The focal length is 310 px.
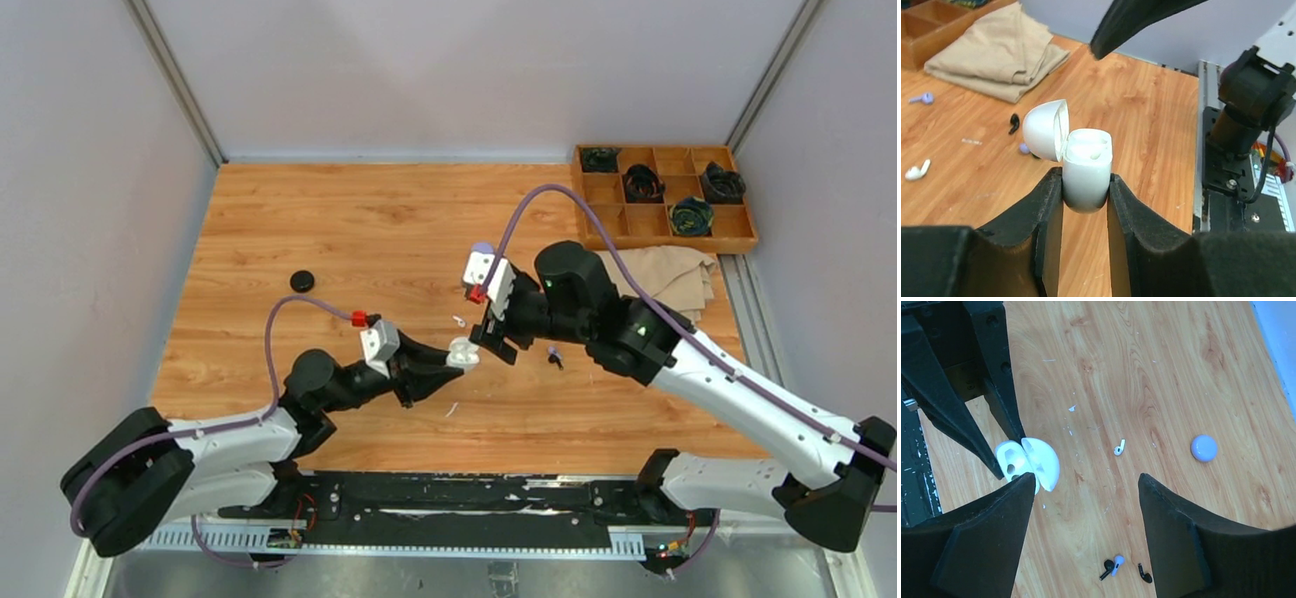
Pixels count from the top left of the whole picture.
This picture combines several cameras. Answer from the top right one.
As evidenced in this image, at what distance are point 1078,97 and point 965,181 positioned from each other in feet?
0.778

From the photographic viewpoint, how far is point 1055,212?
4.28 inches

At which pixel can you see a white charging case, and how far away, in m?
(1087, 170), 0.118 m

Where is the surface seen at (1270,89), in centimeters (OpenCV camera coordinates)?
(20.5, -7.0, 36.8)

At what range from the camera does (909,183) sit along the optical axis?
32.9 centimetres

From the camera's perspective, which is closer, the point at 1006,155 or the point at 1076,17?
the point at 1006,155

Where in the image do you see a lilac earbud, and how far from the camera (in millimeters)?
(923, 97), 423 millimeters

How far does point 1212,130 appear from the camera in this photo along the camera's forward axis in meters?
0.475

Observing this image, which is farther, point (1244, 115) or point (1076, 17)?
point (1076, 17)

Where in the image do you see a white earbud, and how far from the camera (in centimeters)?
(917, 170), 33.3 centimeters

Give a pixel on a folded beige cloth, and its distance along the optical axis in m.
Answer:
[999,50], 0.520 m

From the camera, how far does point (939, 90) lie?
1.482 feet

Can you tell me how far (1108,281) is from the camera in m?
0.298

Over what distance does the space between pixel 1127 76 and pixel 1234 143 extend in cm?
24.5

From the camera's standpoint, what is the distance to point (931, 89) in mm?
450

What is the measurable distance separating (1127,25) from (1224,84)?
1.089 feet

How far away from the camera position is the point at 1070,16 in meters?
0.731

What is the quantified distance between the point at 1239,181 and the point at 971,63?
1.428ft

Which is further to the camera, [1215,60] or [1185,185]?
[1215,60]

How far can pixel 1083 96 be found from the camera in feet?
1.700

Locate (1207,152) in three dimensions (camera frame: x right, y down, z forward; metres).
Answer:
(0.161, 0.006, 0.458)
